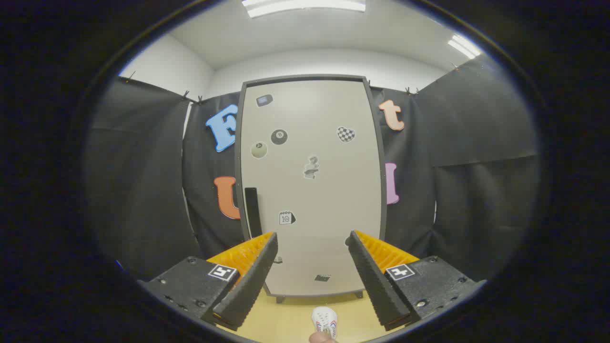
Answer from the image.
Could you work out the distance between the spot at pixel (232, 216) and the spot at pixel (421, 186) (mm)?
1426 mm
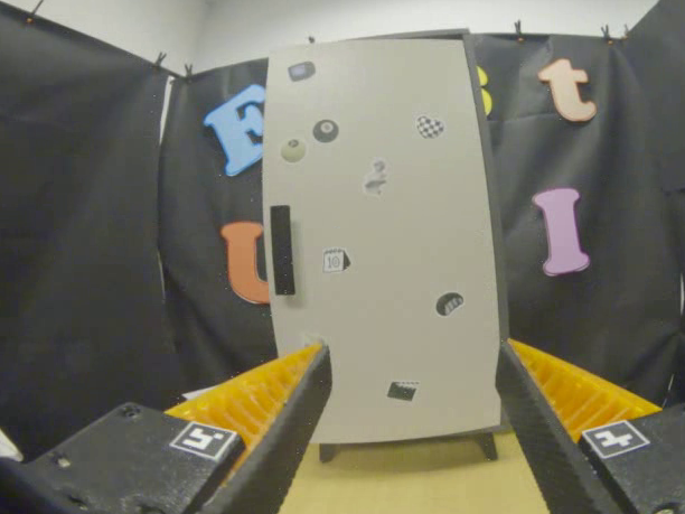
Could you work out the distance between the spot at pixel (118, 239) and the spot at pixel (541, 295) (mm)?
1406 mm
